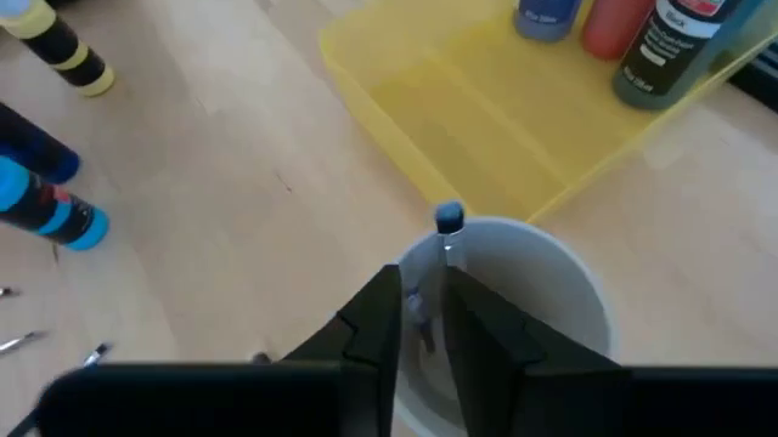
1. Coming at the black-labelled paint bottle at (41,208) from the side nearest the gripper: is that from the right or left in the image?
right
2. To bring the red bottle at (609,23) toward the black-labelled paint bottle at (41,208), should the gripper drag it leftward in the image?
yes
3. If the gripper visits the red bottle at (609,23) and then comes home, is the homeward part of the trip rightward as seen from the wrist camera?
no
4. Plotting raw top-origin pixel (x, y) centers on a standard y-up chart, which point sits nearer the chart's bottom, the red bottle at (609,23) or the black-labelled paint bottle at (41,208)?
the red bottle
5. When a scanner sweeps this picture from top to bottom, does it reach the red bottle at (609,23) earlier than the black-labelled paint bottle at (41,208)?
yes
